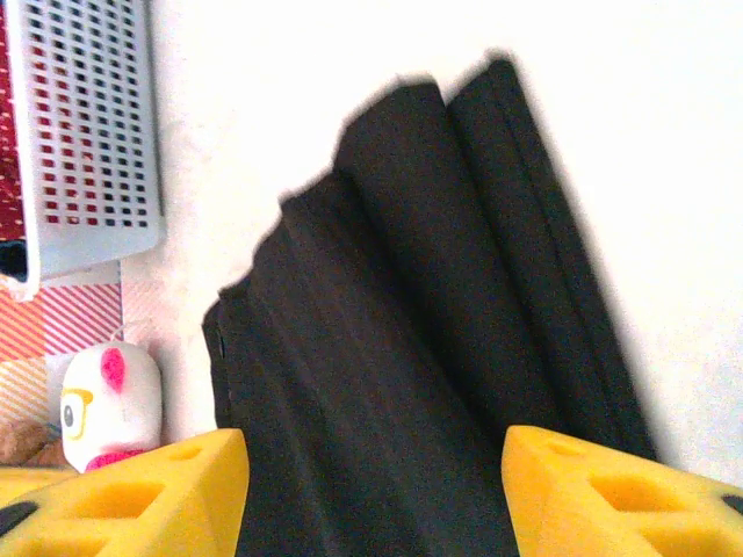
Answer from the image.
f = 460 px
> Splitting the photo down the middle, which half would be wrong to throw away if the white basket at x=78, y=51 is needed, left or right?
left
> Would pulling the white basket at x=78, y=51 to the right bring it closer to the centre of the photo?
yes
